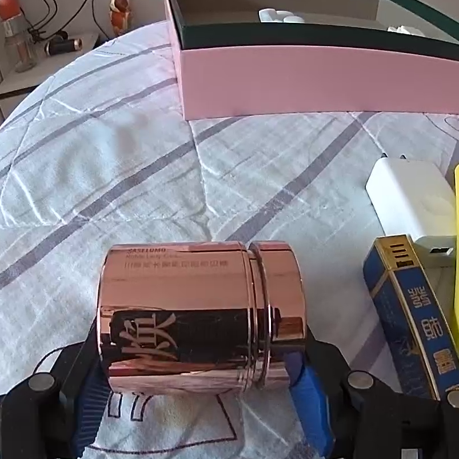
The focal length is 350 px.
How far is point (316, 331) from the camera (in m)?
0.115
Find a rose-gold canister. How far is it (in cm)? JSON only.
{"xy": [186, 316], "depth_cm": 8.4}
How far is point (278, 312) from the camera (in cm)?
8.7
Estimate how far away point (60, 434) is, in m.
0.062
